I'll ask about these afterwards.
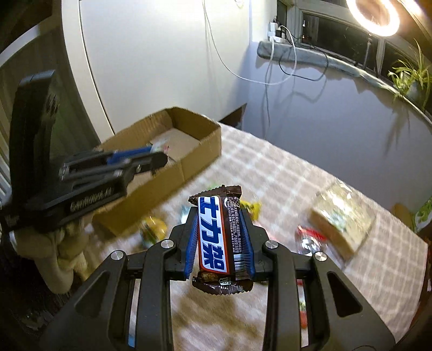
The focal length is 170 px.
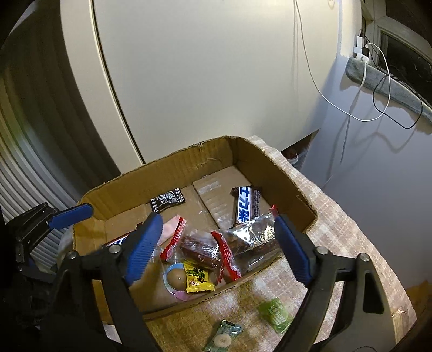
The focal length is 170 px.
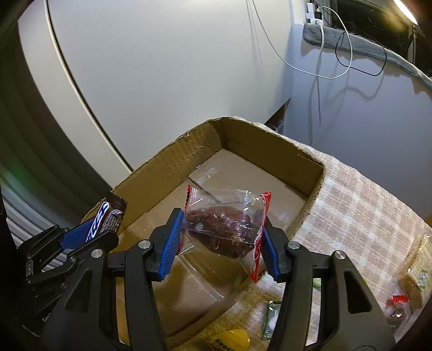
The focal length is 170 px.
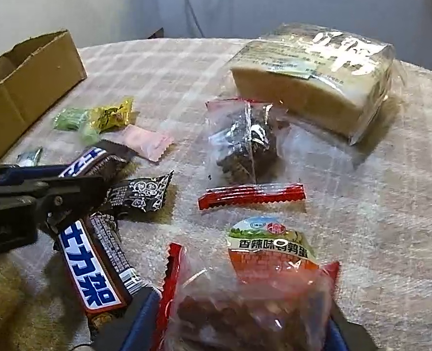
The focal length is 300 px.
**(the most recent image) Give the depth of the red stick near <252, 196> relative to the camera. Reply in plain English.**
The red stick near <252, 196> appears at a camera distance of 15.6cm.

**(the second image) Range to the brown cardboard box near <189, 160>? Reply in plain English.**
Relative to the camera, the brown cardboard box near <189, 160> sits at a depth of 23.3cm.

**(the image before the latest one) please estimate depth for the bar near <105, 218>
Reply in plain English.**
The distance between the lens and the bar near <105, 218> is 11.8cm.

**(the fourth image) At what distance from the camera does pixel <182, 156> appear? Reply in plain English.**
The distance from the camera to pixel <182, 156> comes out to 19.4cm.

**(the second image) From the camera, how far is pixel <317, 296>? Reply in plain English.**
The range from the camera to pixel <317, 296> is 4.0cm.

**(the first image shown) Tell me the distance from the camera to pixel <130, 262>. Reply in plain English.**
Measured from the camera, pixel <130, 262> is 6.4cm away.

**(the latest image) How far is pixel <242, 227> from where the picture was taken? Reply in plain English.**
The distance from the camera to pixel <242, 227> comes out to 13.2cm.

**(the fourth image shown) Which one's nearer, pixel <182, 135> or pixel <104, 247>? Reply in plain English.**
Between pixel <182, 135> and pixel <104, 247>, the one closer to the camera is pixel <104, 247>.

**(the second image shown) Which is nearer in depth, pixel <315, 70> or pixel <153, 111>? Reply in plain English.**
Of the two, pixel <315, 70> and pixel <153, 111>, the one nearest the camera is pixel <153, 111>.

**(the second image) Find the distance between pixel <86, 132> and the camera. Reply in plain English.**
Seen from the camera, pixel <86, 132> lies at a depth of 26.4cm.

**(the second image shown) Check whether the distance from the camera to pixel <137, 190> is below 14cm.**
no

